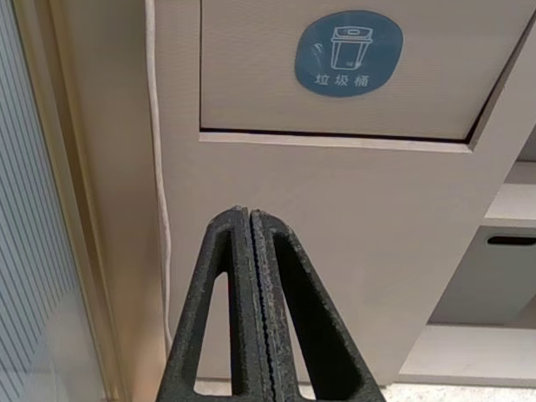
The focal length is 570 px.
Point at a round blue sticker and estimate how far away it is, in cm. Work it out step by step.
Pixel: (350, 42)
Edge pixels: (297, 53), (400, 53)
Apparent size = 400 - 297 = 103 px
Real size ~ 9.5 cm
Distance = focal length * real size / apparent size = 570 * 9.5 / 103 = 52.6 cm
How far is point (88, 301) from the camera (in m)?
0.65
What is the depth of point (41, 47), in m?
0.40
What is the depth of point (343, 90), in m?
0.56
